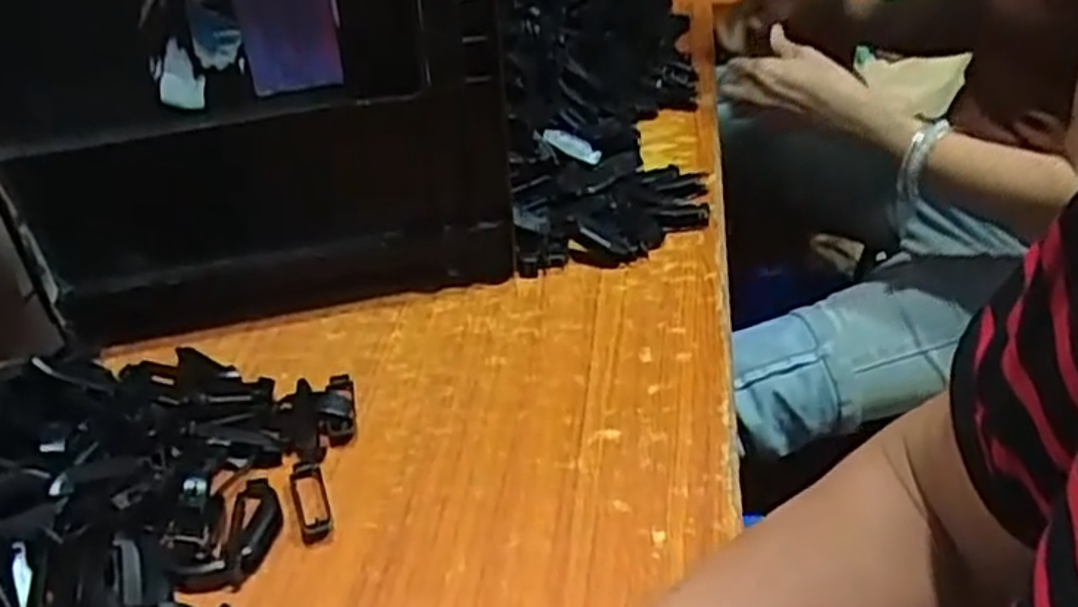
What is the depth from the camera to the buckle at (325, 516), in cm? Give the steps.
Opposite edges: (301, 463), (320, 542)
Actual size parallel to the image plane: about 4.4 cm
Apparent size = sqrt((320 - 301)^2 + (542 - 463)^2) = 81 px
Focal length: about 930 px
Depth = focal length * actual size / apparent size = 930 * 4.4 / 81 = 50.5 cm
